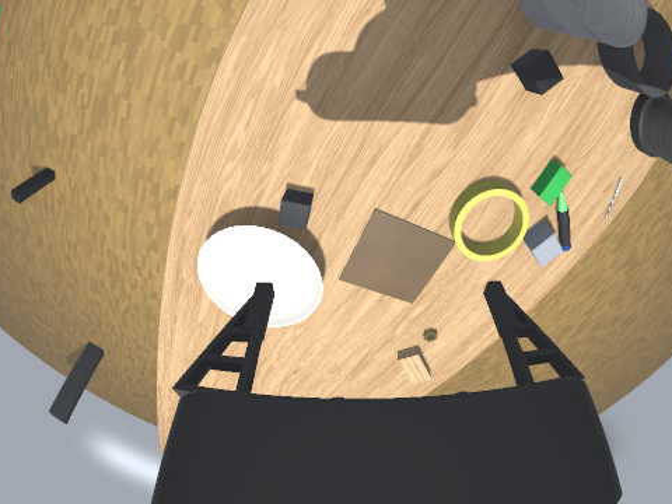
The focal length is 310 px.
[request] Checking: how far is the cube at 296,209 from the marker at 563,223?
[reply] Straight line: 31.6 cm.
[request] Camera distance of the cube at 296,209?
[reply] 30.5 cm, roughly.
[request] How far away does the bowl at 259,261 sit from the point where this was shot?
[reply] 37.7 cm or so.
[request] Compared to the spot at 375,18, how much farther from the lens is the marker at 563,223?
[reply] About 8.4 cm.
[request] Could you check if the tile at 395,256 is closer to the camera than 26 cm? Answer yes or no.
[reply] no
[request] What's the distance from my viewpoint to the spot at 475,228?
[reply] About 33.7 cm from the camera.
